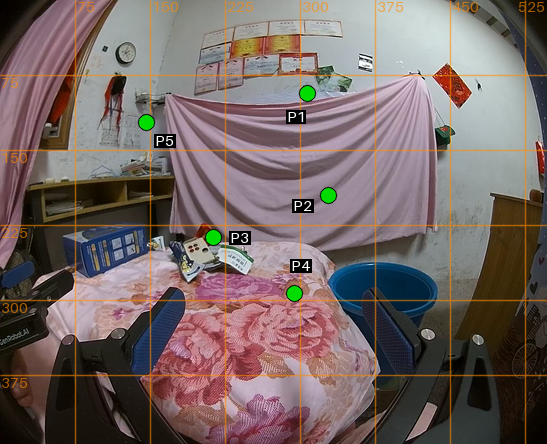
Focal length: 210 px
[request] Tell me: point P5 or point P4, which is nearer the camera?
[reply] point P4
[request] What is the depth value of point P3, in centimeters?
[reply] 43.8
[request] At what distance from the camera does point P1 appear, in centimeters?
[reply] 115.6
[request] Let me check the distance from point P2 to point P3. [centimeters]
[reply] 94.0
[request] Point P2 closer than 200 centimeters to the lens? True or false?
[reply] True
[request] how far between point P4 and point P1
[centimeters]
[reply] 131.1
